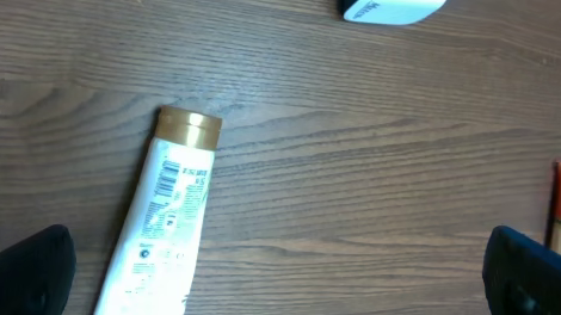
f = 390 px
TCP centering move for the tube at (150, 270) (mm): left: 90, down: 158
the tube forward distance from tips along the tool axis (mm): 133
